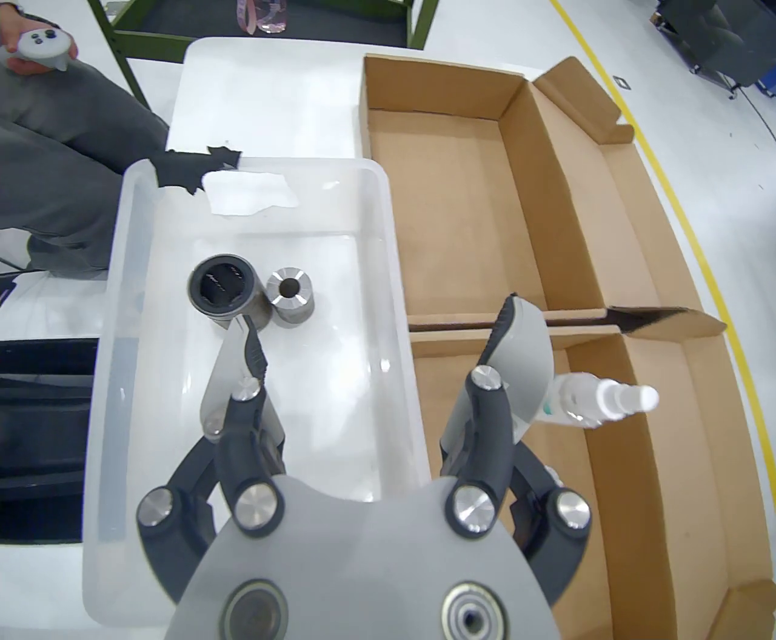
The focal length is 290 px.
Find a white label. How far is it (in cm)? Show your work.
Pixel: (248, 190)
Endpoints: (205, 193), (293, 193)
Size in pixels = 293 − 205 = 88 px
Real size ≈ 7.3 cm
Distance = focal length × real size ÷ size in pixels = 290 × 7.3 ÷ 88 = 24.1 cm
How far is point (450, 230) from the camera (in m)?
0.35
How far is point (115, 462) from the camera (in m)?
0.17
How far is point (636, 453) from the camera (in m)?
0.25
